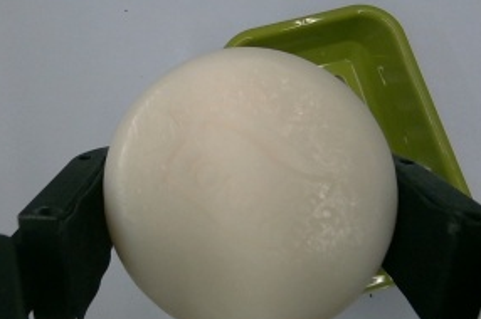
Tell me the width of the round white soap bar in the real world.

5.9 cm

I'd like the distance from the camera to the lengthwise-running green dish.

19.1 cm

